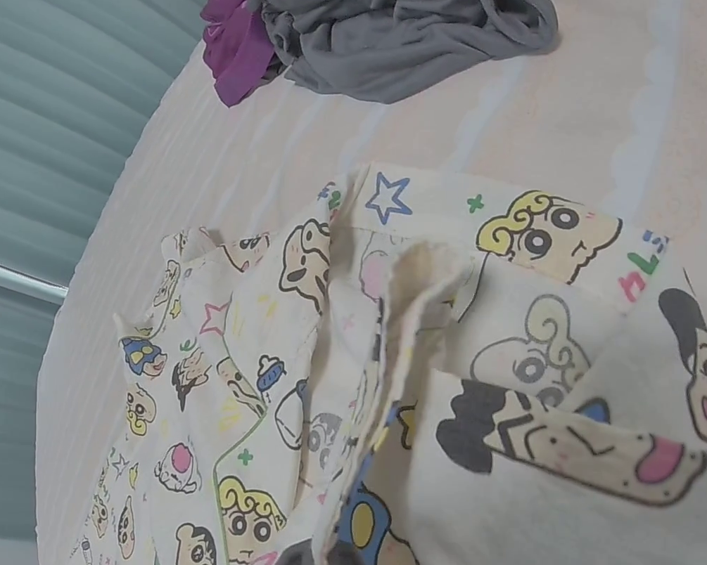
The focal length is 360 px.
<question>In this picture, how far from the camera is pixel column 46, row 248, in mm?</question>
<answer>I'd estimate 1182 mm.</answer>
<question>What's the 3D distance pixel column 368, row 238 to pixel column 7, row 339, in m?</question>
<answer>Around 1.781 m.</answer>
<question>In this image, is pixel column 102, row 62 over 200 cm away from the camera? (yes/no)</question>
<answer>no</answer>
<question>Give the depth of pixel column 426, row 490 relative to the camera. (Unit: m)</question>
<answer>Somewhere near 0.093 m.</answer>
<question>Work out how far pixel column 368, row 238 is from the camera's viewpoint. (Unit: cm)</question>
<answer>17.9 cm, roughly.</answer>
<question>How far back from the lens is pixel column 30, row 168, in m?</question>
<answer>Looks like 1.079 m.</answer>
